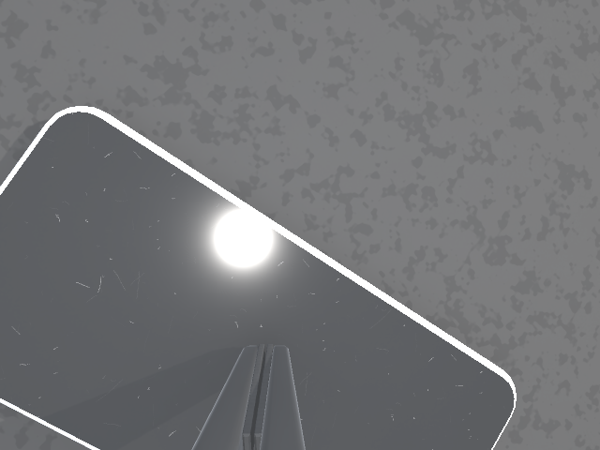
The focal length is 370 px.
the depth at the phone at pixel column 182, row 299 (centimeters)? 10 centimetres
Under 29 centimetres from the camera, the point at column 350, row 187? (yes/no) Yes
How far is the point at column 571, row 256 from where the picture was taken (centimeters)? 13 centimetres
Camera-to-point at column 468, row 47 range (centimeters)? 12 centimetres
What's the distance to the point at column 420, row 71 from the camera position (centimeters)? 12 centimetres
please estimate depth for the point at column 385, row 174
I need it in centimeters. 12 centimetres
